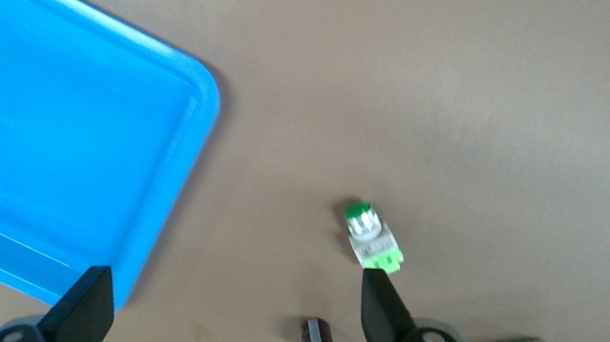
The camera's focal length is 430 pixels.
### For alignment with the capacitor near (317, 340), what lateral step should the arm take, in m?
Just about 0.059 m to the right.

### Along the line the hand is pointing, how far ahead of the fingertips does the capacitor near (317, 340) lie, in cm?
20.7 cm from the fingertips.

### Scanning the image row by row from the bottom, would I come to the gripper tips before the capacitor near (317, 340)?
No.

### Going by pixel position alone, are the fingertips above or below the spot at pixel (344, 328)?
The fingertips appear above the spot at pixel (344, 328) in the picture.

